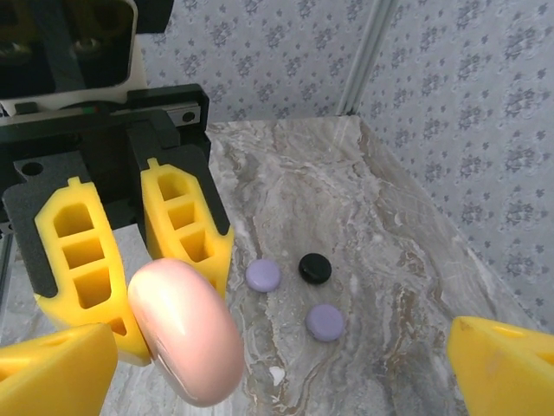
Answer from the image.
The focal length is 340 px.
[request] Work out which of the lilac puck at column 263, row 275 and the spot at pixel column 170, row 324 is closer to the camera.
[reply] the spot at pixel column 170, row 324
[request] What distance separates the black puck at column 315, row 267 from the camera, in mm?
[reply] roughly 498 millimeters
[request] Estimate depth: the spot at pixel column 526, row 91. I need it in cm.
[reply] roughly 50.8 centimeters
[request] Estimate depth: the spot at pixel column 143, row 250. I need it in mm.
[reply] roughly 487 millimeters
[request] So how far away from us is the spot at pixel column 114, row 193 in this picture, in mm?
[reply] roughly 155 millimeters
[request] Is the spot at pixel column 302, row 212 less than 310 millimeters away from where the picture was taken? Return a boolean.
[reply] false
